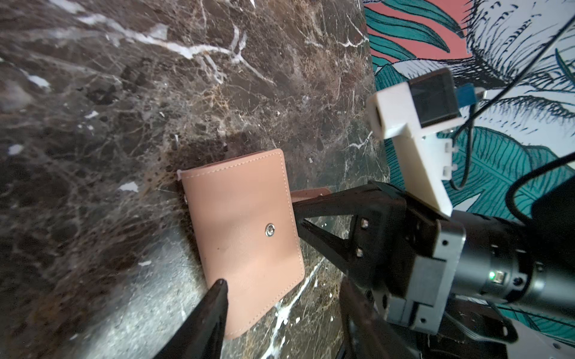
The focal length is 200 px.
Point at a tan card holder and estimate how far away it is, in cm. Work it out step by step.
Pixel: (238, 190)
Edges: (229, 159), (265, 312)
Size in the image = √((265 - 229)² + (312 - 159)²) = 157 px
True size ≈ 10.4 cm
Distance = focal length · true size / size in the image = 200 · 10.4 / 157 = 13.2 cm
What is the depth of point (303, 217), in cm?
16.7
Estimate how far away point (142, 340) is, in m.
0.108
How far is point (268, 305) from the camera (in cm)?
14.5
